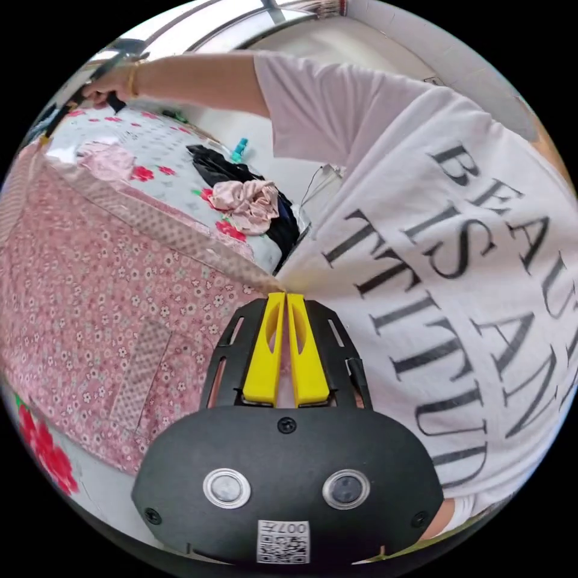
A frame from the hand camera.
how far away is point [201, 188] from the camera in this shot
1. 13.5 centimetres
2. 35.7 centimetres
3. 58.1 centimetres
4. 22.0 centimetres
3
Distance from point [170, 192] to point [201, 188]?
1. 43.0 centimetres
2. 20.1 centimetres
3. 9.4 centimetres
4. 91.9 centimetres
2
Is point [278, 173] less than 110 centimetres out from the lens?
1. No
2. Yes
1
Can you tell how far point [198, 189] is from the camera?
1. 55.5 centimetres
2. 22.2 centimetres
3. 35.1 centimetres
1
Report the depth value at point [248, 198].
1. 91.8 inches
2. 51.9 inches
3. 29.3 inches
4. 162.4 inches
3
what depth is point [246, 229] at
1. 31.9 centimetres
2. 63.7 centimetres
2
